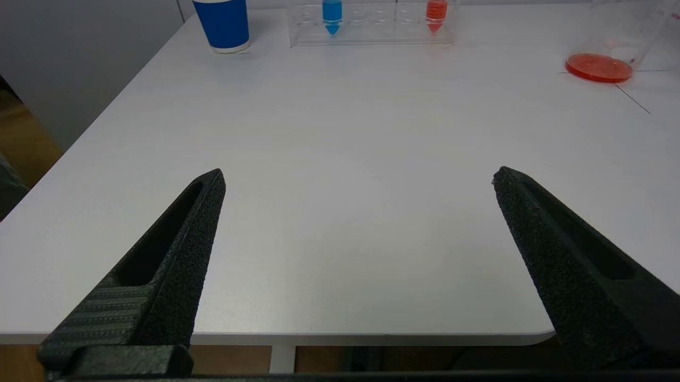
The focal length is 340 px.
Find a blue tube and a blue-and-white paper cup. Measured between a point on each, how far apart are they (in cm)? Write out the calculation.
Blue tube: pixel (333, 20), depth ≈ 48.8 cm
Blue-and-white paper cup: pixel (227, 24), depth ≈ 46.2 cm
Gap across the image ≈ 14.5 cm
Depth gap = 48.8 - 46.2 = 2.6 cm
Straight-line distance = √(gap across the image² + depth gap²) = √(14.5² + 2.6²) = 14.7 cm
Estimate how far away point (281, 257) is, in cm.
25.5
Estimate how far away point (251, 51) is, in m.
0.50
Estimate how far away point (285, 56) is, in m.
0.49
